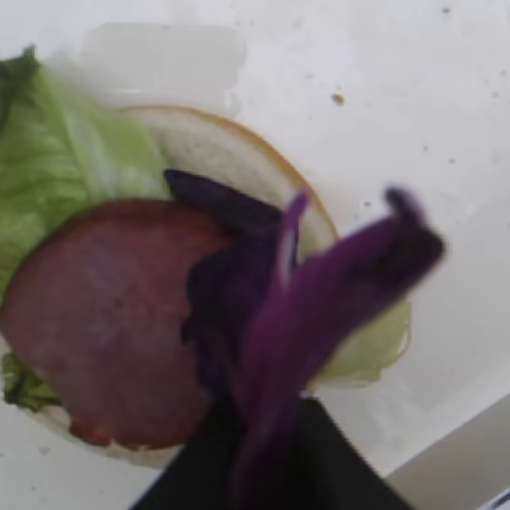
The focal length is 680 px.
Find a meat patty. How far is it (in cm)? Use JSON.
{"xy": [96, 309], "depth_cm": 14.5}
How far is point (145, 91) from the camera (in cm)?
16.6
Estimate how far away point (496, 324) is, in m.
0.197
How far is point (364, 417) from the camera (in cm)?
20.2
